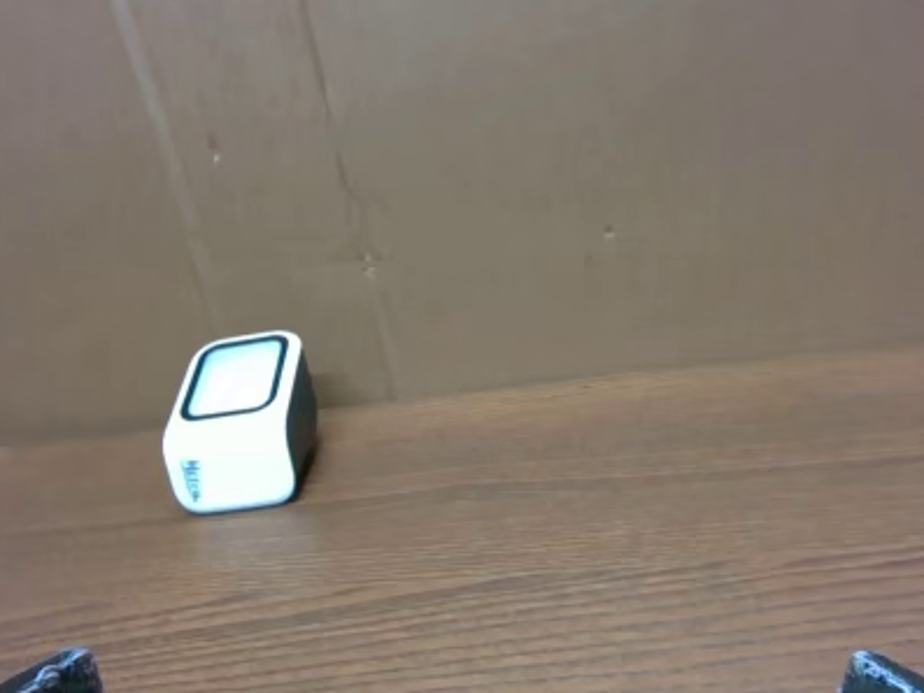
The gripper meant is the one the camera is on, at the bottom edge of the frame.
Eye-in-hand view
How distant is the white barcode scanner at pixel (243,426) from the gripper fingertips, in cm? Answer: 44 centimetres
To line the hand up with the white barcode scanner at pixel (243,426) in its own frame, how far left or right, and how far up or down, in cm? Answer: left: 15 centimetres, down: 15 centimetres
